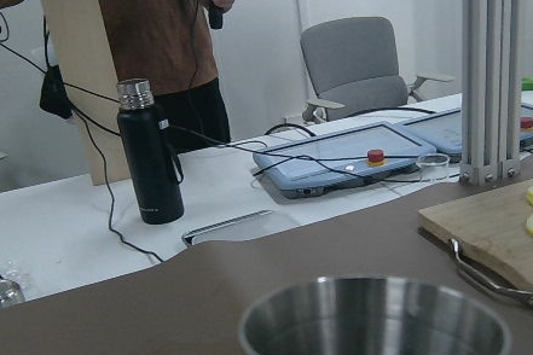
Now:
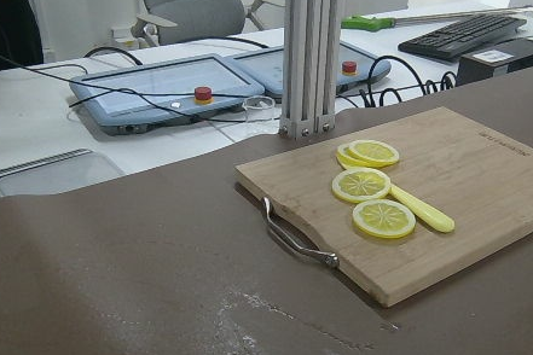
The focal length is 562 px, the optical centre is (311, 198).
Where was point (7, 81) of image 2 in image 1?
[201, 158]
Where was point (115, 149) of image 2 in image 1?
[295, 209]
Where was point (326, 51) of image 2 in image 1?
[509, 91]
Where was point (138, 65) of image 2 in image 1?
[313, 137]
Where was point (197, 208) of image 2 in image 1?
[381, 250]
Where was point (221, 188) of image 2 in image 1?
[404, 233]
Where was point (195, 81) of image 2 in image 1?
[367, 146]
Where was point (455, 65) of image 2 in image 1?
out of view
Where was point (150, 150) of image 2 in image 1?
[327, 210]
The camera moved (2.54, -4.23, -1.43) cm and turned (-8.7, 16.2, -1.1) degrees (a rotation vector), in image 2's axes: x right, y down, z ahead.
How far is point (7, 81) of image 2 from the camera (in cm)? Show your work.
In image 1: (201, 158)
Lens distortion: small
Corrected for the turn = (201, 158) rotated by (8.7, -16.2, 1.1) degrees = (18, 57)
Shift in y = 57 - 81 = -24 px
Pixels from centre = 57 - 198 = -141 px
Depth = (focal length · move down - pixels from centre · move ahead) / shift = (562 · (-4.23) - (-141) · (-1.43)) / (-24) = (-2377.26 - 201.63) / (-24) = -2578.89 / (-24) = 107.5 cm
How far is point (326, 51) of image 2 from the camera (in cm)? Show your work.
In image 1: (509, 91)
Lens distortion: small
Corrected for the turn = (509, 91) rotated by (8.7, -16.2, 1.1) degrees = (349, 10)
Shift in y = 10 - 51 = -41 px
Pixels from centre = 10 - 198 = -188 px
Depth = (focal length · move down - pixels from centre · move ahead) / shift = (562 · (-4.23) - (-188) · (-1.43)) / (-41) = (-2377.26 - 268.84) / (-41) = -2646.1 / (-41) = 64.5 cm
